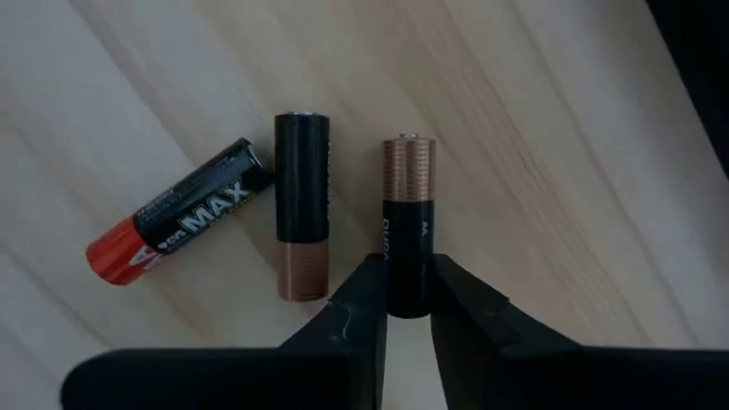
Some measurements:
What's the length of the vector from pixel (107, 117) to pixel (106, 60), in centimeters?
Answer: 1.5 cm
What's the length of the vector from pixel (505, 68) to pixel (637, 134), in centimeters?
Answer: 4.8 cm
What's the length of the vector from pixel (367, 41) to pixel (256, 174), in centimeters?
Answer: 4.7 cm
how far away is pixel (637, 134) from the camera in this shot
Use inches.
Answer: 4.5 in
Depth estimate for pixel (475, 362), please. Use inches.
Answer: 2.6 in
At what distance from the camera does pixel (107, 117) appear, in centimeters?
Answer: 9.8 cm
